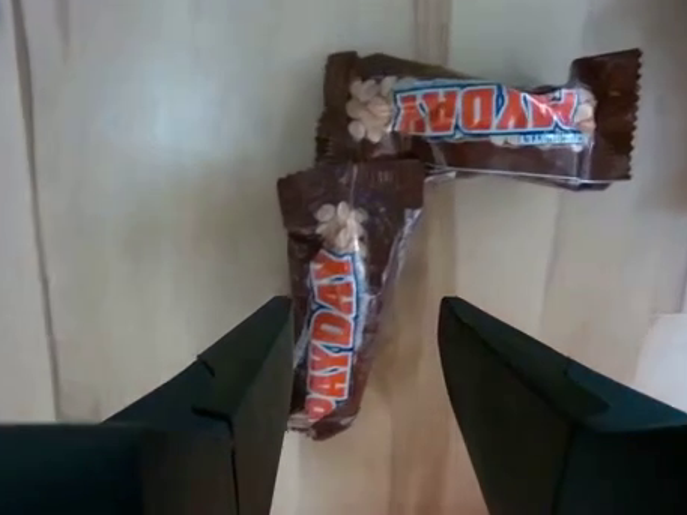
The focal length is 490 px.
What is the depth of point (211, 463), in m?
0.050
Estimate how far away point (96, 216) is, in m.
0.158
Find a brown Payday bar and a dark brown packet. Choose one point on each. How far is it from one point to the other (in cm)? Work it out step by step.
Brown Payday bar: at (351, 204), depth ≈ 13.9 cm
Dark brown packet: at (591, 167), depth ≈ 14.7 cm
Difference in the image plane ≈ 7.4 cm
Depth difference = 14.7 − 13.9 = 0.8 cm
Straight-line distance = √(difference in the image plane² + depth difference²) = √(7.4² + 0.8²) = 7.4 cm
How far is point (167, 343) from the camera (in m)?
0.170
